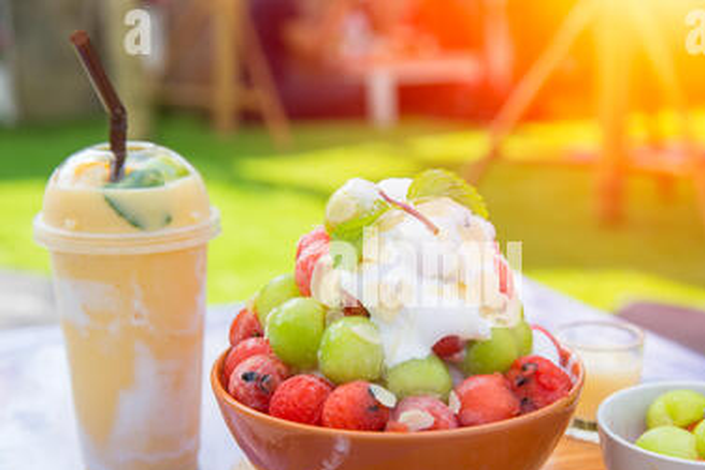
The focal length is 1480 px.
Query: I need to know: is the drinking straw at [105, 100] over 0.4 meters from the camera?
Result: Yep.
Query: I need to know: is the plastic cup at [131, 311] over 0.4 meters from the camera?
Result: Yep.
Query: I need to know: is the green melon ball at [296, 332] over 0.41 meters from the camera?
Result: Yep.
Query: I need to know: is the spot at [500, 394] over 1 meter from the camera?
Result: Nope.
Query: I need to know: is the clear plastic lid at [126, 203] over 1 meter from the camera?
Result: Nope.
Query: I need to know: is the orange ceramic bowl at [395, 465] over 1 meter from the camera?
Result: Nope.
